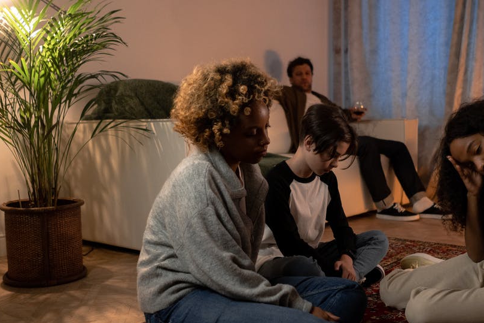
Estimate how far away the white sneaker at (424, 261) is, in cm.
244.1
